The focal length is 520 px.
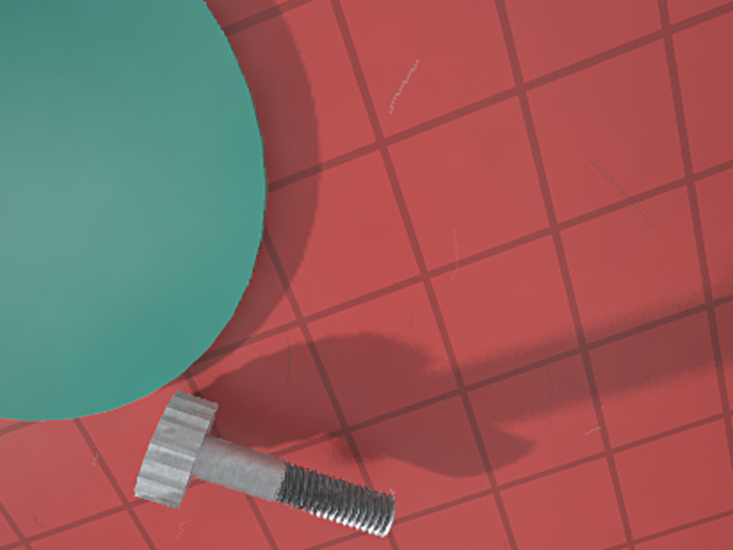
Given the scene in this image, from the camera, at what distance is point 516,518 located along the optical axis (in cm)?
10.7

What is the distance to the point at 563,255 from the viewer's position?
96 millimetres

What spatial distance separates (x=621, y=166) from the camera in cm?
9.4

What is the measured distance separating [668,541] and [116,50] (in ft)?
0.47

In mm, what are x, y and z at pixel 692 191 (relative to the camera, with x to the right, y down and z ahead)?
(57, -14, 96)

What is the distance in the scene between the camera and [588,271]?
0.10 metres

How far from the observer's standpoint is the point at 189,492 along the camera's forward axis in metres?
0.10

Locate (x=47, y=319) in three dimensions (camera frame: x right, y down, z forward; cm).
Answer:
(-5.6, 0.8, 8.8)

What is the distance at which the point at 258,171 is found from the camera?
8.6 centimetres

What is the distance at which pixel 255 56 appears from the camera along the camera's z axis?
86 millimetres

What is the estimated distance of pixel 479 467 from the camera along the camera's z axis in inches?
4.09
